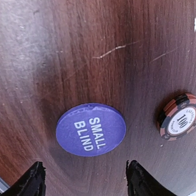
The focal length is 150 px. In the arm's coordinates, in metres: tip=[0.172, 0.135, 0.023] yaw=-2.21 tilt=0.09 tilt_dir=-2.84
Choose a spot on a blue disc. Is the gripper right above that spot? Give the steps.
Blue disc: pixel (91, 128)
Spot straight below the gripper: (84, 154)
Error right in the picture ≈ 0.005 m
Error up in the picture ≈ 0.026 m
Picture right, in the arm's axes = (cos(yaw), sin(yaw)) = (cos(-2.21), sin(-2.21)) = (-0.597, -0.803)
Picture up, in the arm's axes = (-sin(yaw), cos(yaw)) = (0.803, -0.597)
Move = error right × picture right + error up × picture up = 0.005 × (-0.597, -0.803) + 0.026 × (0.803, -0.597) = (0.018, -0.020) m
Target = tip + move = (0.172, 0.135) + (0.018, -0.020) = (0.190, 0.115) m
Length of the move = √(0.018² + (-0.020)²) = 0.027 m
Lined up (within 0.02 m)? 0.027 ≥ 0.02, so no
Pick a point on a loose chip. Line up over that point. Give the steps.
Loose chip: pixel (180, 117)
Spot straight below the gripper: (84, 154)
Error right in the picture ≈ 0.068 m
Error up in the picture ≈ 0.031 m
Picture right, in the arm's axes = (cos(yaw), sin(yaw)) = (cos(-2.21), sin(-2.21)) = (-0.597, -0.803)
Picture up, in the arm's axes = (-sin(yaw), cos(yaw)) = (0.803, -0.597)
Move = error right × picture right + error up × picture up = 0.068 × (-0.597, -0.803) + 0.031 × (0.803, -0.597) = (-0.016, -0.073) m
Target = tip + move = (0.172, 0.135) + (-0.016, -0.073) = (0.156, 0.062) m
Length of the move = √((-0.016)² + (-0.073)²) = 0.075 m
Lined up already (within 0.02 m)? 0.075 ≥ 0.02, so no
